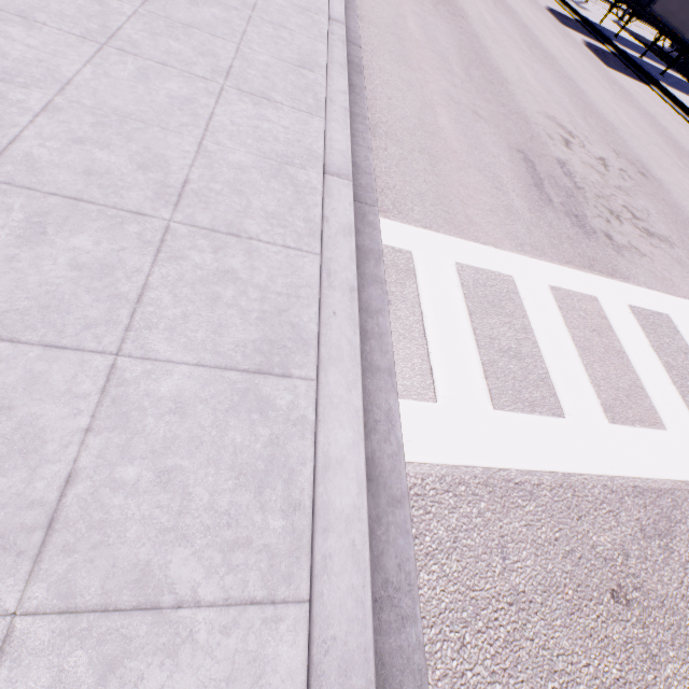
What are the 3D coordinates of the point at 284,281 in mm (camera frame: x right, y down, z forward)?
(-487, -514, 2811)

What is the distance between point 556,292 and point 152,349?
182 inches

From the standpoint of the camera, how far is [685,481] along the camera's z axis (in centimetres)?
340

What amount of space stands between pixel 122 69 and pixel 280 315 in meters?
3.42

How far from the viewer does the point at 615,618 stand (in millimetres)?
2475

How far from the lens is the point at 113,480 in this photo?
1.77 m

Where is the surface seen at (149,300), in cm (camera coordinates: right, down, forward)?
(-133, -30, 235)

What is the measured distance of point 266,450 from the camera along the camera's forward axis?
6.82 ft

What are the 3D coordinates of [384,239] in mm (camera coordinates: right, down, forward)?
(462, -1200, 3939)

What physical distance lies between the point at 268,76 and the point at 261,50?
0.76 m

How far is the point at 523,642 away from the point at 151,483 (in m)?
2.50

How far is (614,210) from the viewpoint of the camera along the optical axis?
6.58 m

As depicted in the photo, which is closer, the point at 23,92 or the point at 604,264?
the point at 23,92

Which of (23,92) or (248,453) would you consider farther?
(23,92)

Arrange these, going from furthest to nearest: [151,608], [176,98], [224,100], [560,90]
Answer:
1. [560,90]
2. [224,100]
3. [176,98]
4. [151,608]

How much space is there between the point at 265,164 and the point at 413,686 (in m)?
4.24

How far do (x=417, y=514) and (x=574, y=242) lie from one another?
507cm

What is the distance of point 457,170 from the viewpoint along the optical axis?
5.41 m

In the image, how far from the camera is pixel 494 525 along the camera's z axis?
8.39 ft

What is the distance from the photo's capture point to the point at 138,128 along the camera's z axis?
323 centimetres

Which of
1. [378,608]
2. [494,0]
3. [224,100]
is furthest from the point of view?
[494,0]

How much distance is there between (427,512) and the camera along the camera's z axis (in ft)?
8.05

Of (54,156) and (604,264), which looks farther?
(604,264)
